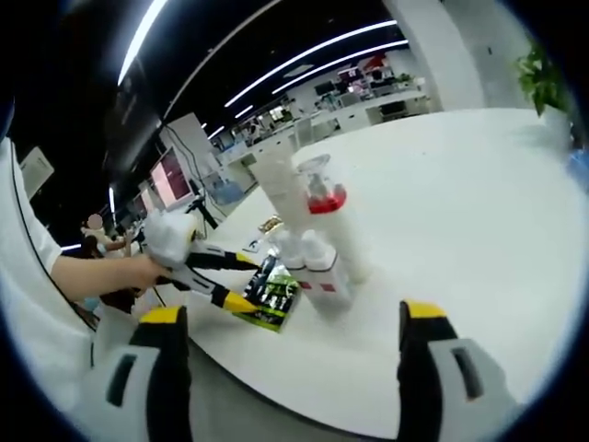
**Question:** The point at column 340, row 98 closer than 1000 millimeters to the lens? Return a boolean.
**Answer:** False

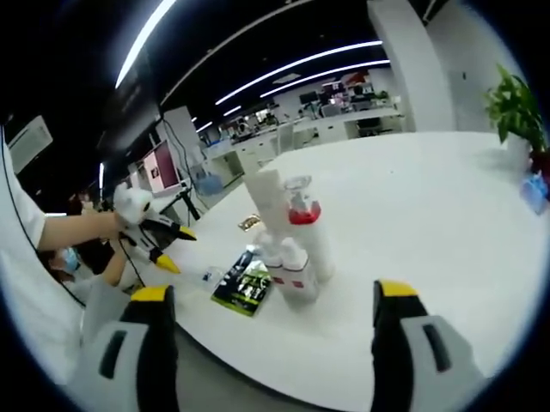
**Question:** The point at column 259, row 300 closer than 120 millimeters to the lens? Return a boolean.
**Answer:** False

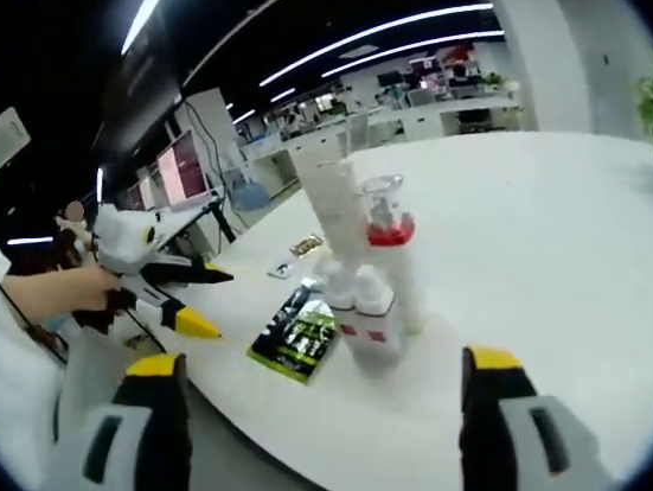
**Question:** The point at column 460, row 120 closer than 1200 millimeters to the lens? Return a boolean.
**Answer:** False

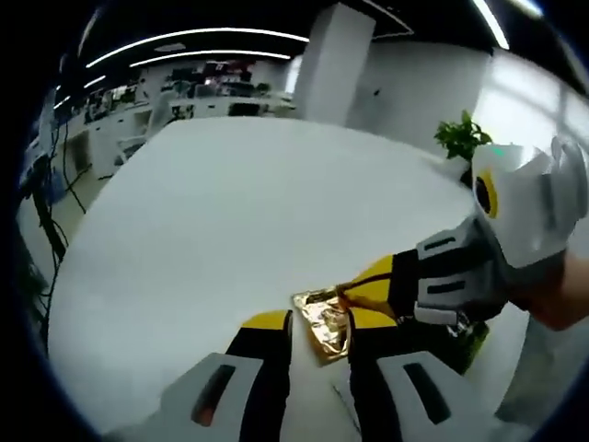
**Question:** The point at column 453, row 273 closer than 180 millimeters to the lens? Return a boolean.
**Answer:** True

